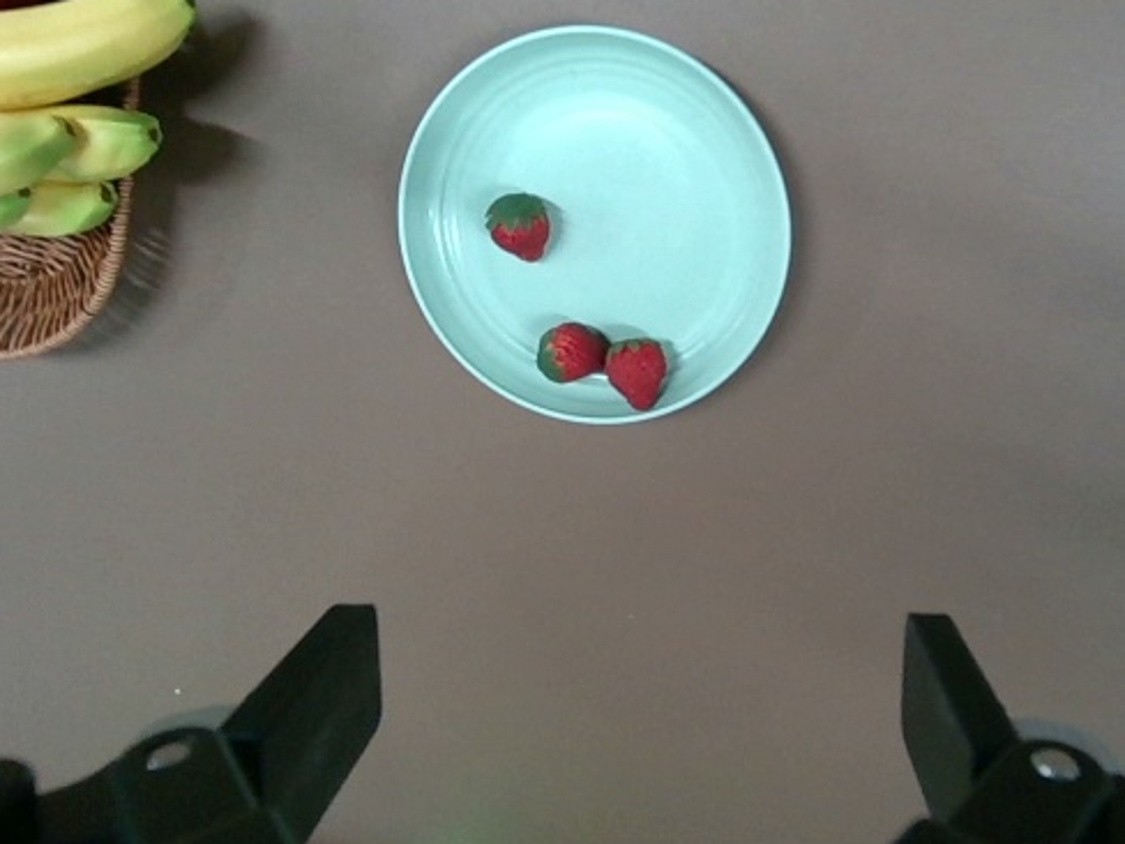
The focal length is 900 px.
1. The bumpy red strawberry at column 519, row 224 less wide than 7 cm?
yes
2. Planning a pinch grasp on the smooth round mint plate at column 653, row 167: how wide is it? A rough figure will do.
about 20 cm
3. which one closer to camera, the bumpy red strawberry at column 519, row 224 or the wicker basket at column 28, row 294?
the bumpy red strawberry
